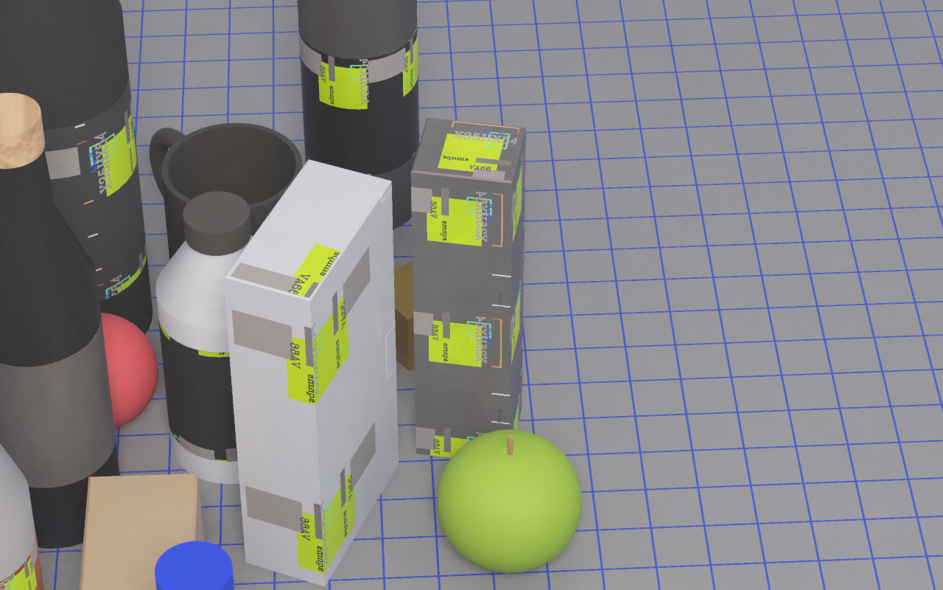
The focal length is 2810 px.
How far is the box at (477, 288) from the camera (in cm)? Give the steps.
Physical span ≈ 5.3 cm
Endpoints: (413, 287), (523, 289)
Span in the image = sqrt((523 - 413)^2 + (289 - 287)^2) = 110 px
Depth = focal length * physical span / span in the image = 2810 * 5.3 / 110 = 135.4 cm
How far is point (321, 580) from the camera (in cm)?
128.5
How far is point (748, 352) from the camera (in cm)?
140.6
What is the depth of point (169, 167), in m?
1.403
